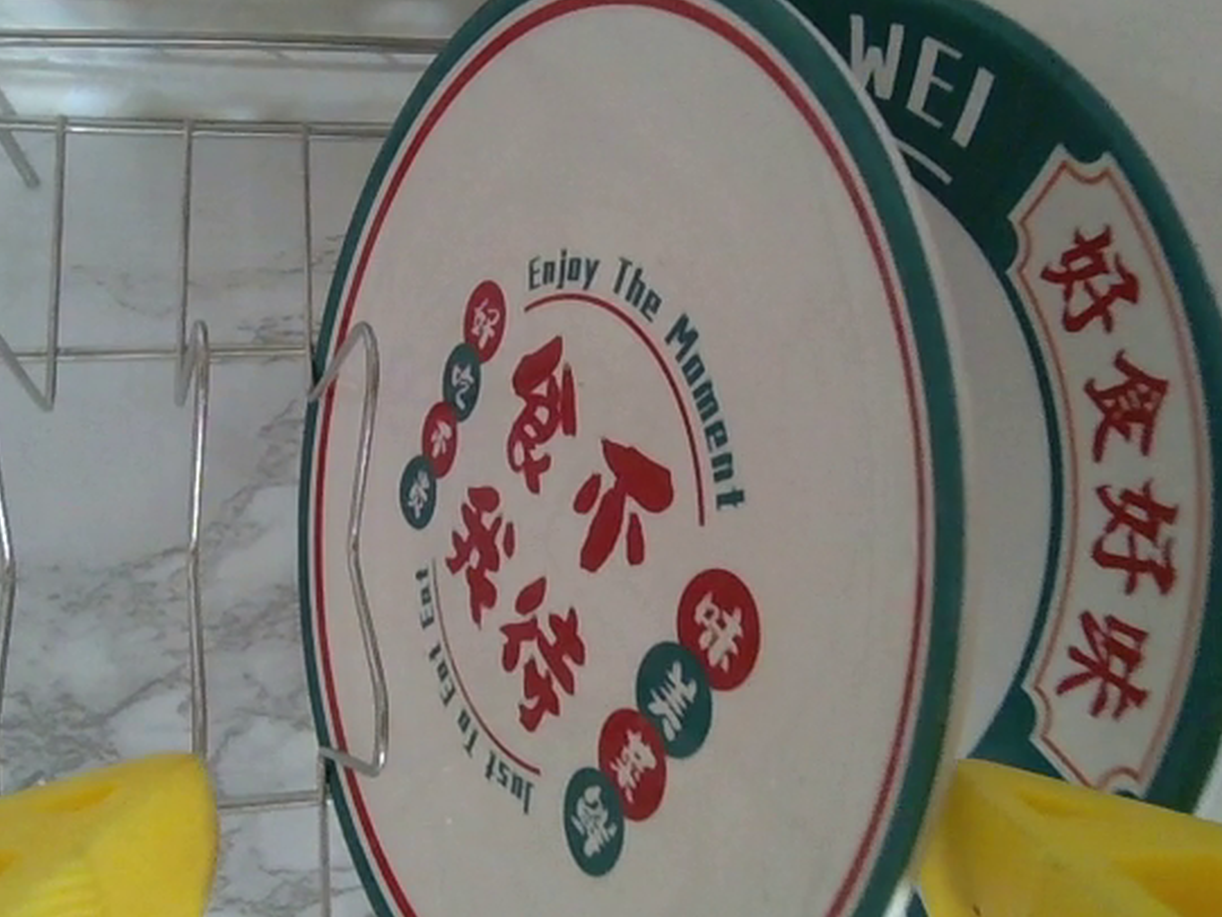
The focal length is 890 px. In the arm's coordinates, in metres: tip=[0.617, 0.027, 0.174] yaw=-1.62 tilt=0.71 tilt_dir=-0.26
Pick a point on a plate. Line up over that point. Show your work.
Plate: pixel (662, 543)
Going straight down, the gripper lands at: (497, 755)
Offset right in the picture ~ 0.019 m
Offset up in the picture ~ 0.034 m
Picture right, in the arm's axes = (cos(yaw), sin(yaw)) = (cos(-1.62), sin(-1.62)) = (-0.049, -0.999)
Picture up, in the arm's axes = (-sin(yaw), cos(yaw)) = (0.999, -0.049)
Move = offset right * picture right + offset up * picture up = 0.019 * (-0.049, -0.999) + 0.034 * (0.999, -0.049) = (0.033, -0.021) m
New position = tip + move = (0.617, 0.027) + (0.033, -0.021) = (0.650, 0.006) m
Length of the move = sqrt(0.033**2 + (-0.021)**2) = 0.039 m
Lined up already (within 0.02 m)? 0.039 >= 0.02, so no
